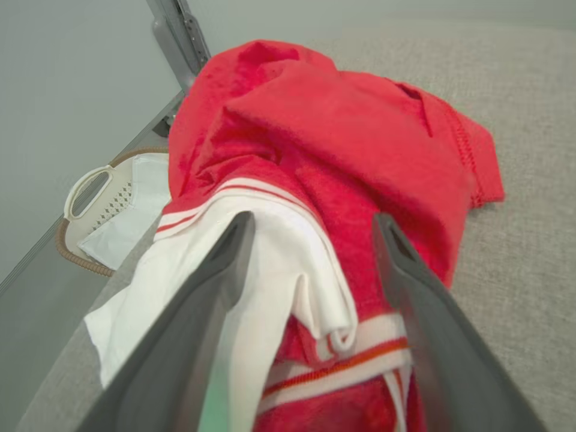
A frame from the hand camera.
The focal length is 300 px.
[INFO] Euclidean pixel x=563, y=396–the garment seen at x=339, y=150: 124 mm.
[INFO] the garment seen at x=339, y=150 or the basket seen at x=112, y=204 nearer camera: The garment.
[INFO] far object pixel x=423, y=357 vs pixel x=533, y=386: Pixel x=533, y=386.
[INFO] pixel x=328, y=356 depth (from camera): 89 mm.
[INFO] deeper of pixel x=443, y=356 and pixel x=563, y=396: Pixel x=563, y=396.
